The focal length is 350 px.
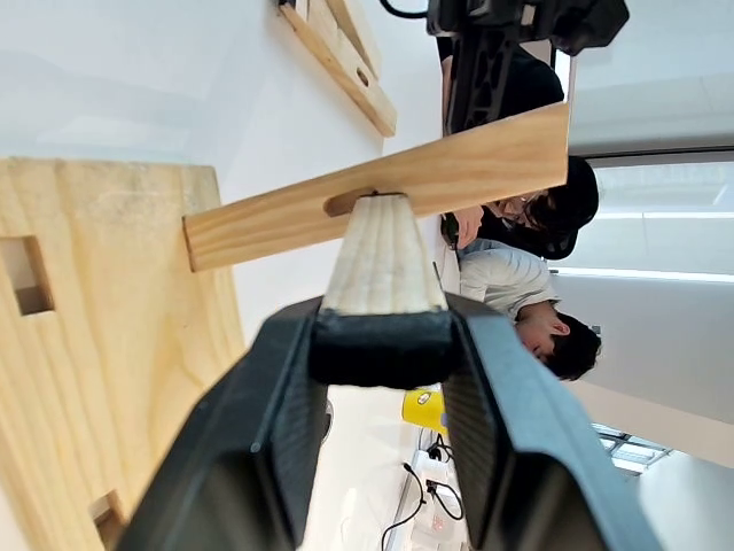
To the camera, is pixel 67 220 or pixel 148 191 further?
pixel 148 191

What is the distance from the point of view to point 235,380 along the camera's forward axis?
0.063 m

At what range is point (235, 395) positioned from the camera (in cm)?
6.1

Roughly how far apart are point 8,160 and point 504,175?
0.659 feet

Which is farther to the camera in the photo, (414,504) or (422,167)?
(414,504)

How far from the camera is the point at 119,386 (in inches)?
7.17

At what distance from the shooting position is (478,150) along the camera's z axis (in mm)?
148

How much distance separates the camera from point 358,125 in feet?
1.420

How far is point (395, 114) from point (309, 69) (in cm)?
17.1

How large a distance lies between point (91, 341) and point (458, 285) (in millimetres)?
1002

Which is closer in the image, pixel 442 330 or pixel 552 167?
pixel 442 330

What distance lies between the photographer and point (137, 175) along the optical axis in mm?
181

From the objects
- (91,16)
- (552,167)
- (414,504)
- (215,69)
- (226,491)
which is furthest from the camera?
(414,504)

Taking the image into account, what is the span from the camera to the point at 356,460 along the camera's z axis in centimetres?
50.9

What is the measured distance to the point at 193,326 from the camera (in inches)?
8.61

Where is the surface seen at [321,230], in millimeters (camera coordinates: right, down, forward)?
(-27, -32, 180)

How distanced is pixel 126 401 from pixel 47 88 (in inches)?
6.22

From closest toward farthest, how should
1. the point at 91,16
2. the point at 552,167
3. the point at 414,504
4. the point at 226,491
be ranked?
the point at 226,491 < the point at 552,167 < the point at 91,16 < the point at 414,504

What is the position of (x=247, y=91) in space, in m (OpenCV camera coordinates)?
(-0.099, -0.156, 0.273)

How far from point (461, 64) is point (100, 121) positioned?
19.5cm

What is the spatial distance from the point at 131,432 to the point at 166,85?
0.205 m

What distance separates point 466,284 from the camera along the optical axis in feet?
3.604

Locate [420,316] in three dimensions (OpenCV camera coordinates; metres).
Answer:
(0.010, 0.005, 0.076)
